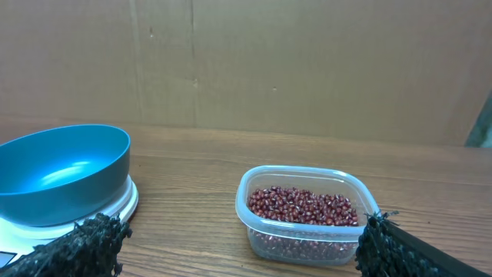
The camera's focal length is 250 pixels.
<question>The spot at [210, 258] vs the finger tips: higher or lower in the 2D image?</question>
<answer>lower</answer>
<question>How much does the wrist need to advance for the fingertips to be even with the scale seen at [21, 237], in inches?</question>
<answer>5</answer>
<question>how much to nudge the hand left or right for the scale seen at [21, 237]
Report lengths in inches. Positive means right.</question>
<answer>-10</answer>
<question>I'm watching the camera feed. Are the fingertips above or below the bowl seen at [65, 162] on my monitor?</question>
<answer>below</answer>
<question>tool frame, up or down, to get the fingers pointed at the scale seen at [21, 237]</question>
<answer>down</answer>
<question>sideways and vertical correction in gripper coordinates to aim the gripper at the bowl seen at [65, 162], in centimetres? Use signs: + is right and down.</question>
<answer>-27, 12</answer>
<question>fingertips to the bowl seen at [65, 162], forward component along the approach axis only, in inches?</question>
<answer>10</answer>
